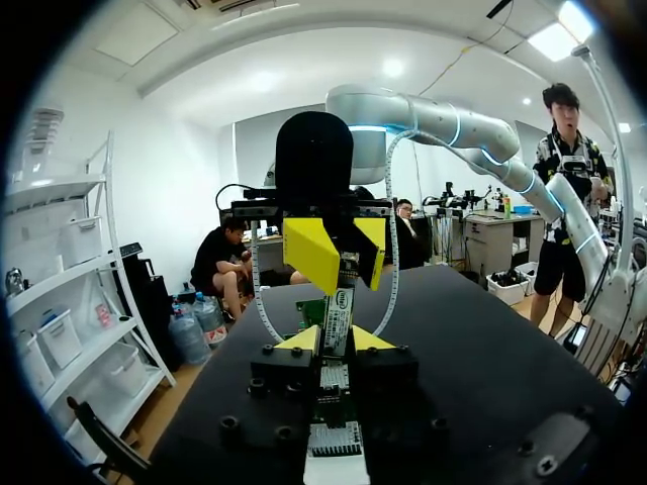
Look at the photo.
Q1. Judging from the image, how far is the point at (339, 308) from point (496, 190)? No need to be exact. Write numbers in words.
A1. three hundred twenty-two centimetres

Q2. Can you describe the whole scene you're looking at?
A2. I'm looking over a dark table in a bright white room, with my gripper's yellow fingertips around a small labelled part. A silvery-white robot arm with glowing blue rings reaches across from the right, where a person in a patterned shirt is standing. Other people are seated in the background, and there are white shelves with bins on the left.

Q3. What's the depth of the point at (339, 308) in this frame? No need to be exact. Write numbers in words.
A3. eleven centimetres

Q4. What's the depth to point (263, 293)? No need to be exact. Write numbers in words.
A4. seventy centimetres

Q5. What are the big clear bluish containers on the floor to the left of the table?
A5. Large water bottles

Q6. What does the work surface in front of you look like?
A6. It is a flat, dark tabletop, black or dark grey.

